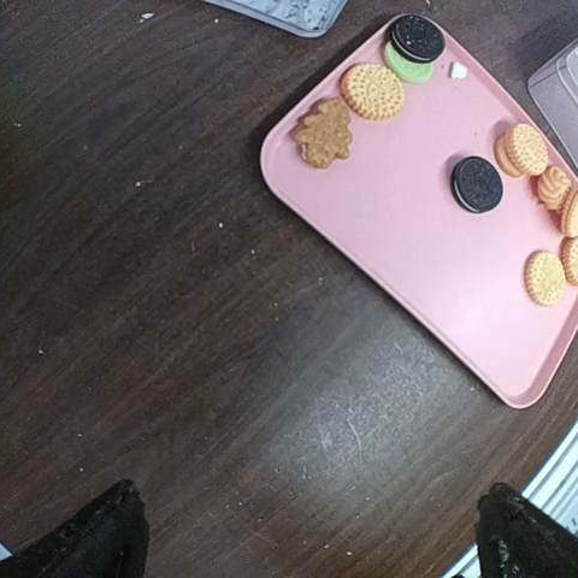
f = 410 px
With the picture turned half a revolution, where would the black cookie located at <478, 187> lie relative to the gripper, right or left? Answer: left
The black cookie lands on which side, left or right, if the image is flipped top-to-bottom? Answer: right
Does moving the tray located at <450, 264> to the image centre require decreasing its x-coordinate? Answer: yes
